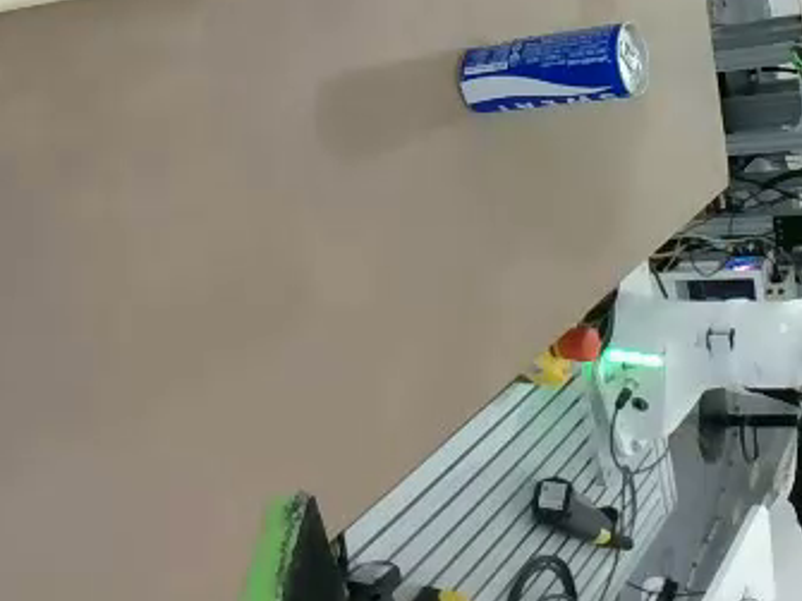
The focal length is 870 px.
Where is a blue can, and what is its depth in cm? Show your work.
Location: (587, 65)
Edges: (462, 78), (645, 58)
Apparent size = √((645 - 462)² + (78 - 58)²) = 184 px
Real size ≈ 13.4 cm
Distance = focal length · real size / apparent size = 870 · 13.4 / 184 = 63.4 cm
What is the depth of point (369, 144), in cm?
54.8
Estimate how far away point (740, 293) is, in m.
2.97
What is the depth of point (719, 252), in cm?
306.0
